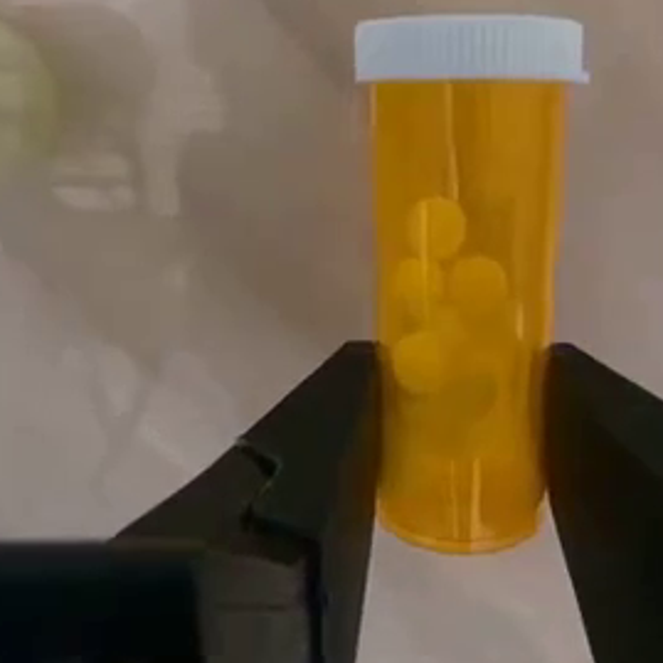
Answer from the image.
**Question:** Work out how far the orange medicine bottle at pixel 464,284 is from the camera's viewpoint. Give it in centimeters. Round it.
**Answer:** Roughly 9 cm.

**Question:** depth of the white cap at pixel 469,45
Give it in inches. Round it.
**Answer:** Roughly 3 in.

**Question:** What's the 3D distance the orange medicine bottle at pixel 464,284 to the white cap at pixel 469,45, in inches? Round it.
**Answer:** Roughly 1 in.

